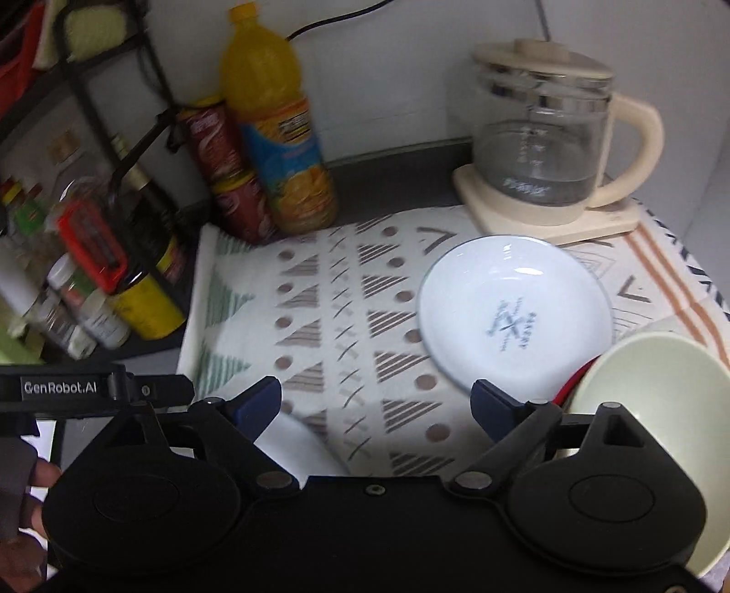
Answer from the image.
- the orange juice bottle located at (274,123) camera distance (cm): 28.9
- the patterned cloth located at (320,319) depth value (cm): 32.4
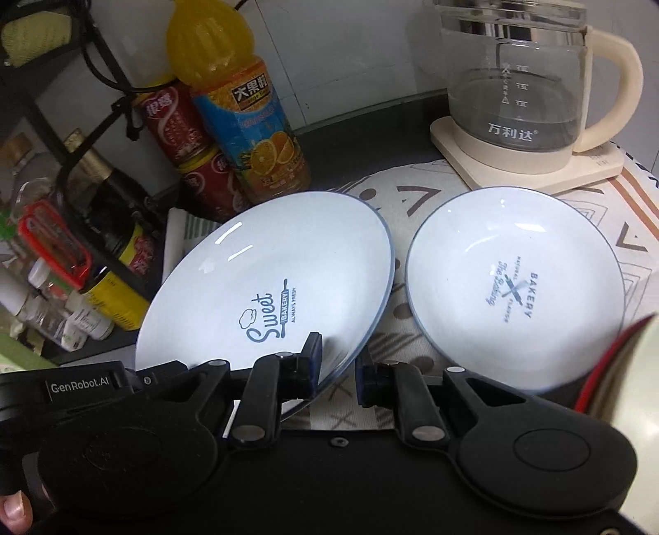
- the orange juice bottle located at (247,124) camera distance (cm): 25.8
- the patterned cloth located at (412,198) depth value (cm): 29.1
